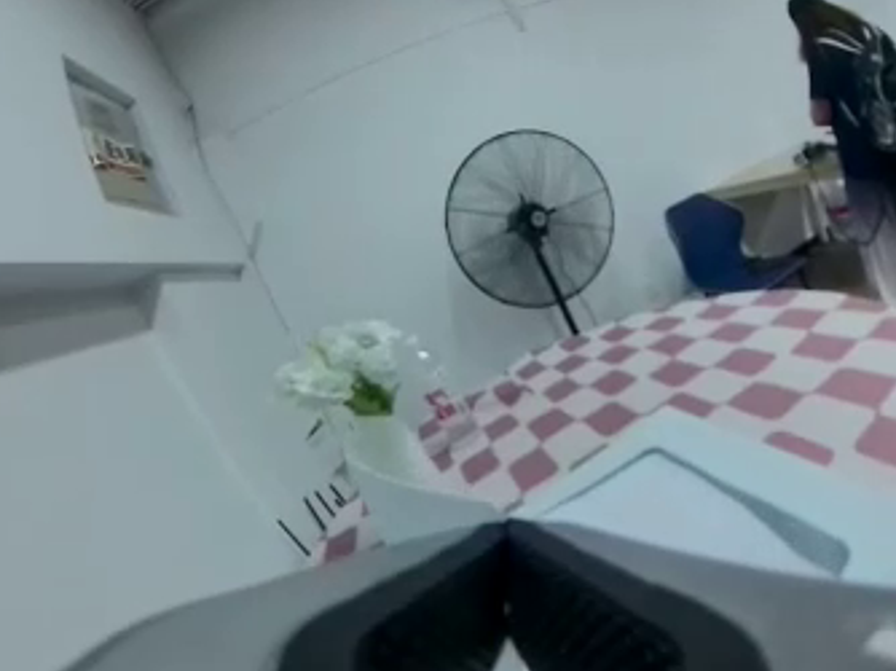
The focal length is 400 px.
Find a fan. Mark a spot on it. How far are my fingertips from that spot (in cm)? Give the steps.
Where the fingertips would meet: at (519, 510), depth ≈ 11.0 cm
Fan: at (529, 218), depth ≈ 165.9 cm
Ahead = object depth - fingertip depth = 165.9 - 11.0 = 154.9 cm
Right of the fingertips ≈ 15.2 cm
Down from the fingertips ≈ -49.7 cm
Total distance = √(ahead² + right² + down²) = √(154.9² + 15.2² + (-49.7)²) = 163.4 cm
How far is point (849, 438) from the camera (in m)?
0.319
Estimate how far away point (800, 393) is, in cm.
41.7
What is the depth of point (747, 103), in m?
2.138
